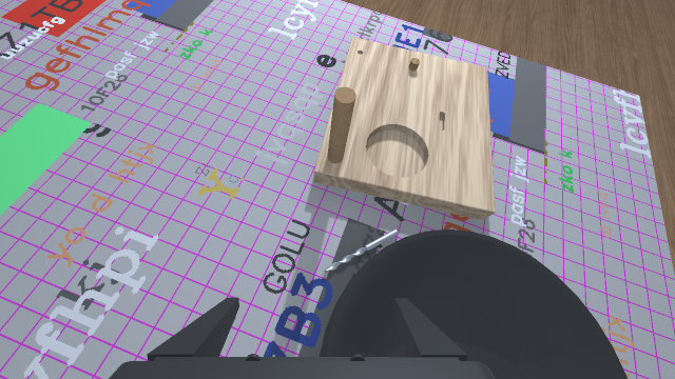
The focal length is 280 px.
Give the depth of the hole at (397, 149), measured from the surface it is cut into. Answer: about 0.7 centimeters
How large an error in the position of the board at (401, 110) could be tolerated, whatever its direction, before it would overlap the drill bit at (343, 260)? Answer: about 2.2 centimeters
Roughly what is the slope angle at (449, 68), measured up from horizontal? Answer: about 0°
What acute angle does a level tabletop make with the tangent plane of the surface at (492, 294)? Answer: about 37°
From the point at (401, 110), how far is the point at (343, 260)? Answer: about 12.4 centimeters
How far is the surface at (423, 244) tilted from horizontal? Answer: about 60°
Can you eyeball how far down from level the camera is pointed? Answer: about 64°
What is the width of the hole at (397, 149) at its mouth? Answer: about 4.6 centimeters
